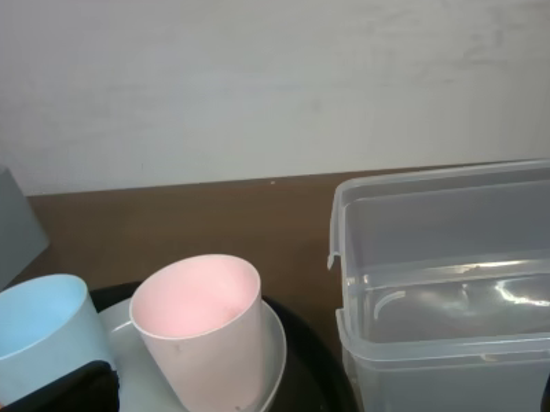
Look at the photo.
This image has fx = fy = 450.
Operator: Viewed from the camera, which direction does the pink cup seen at (195, 305) move if it trades places with the blue cup seen at (24, 352): left or right? Return JSON.
Robot: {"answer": "left"}
Operator: From the camera's view, is the claim 'the pink cup seen at (195, 305) is not left of the blue cup seen at (24, 352)' mistaken? Return JSON.
Robot: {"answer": "no"}
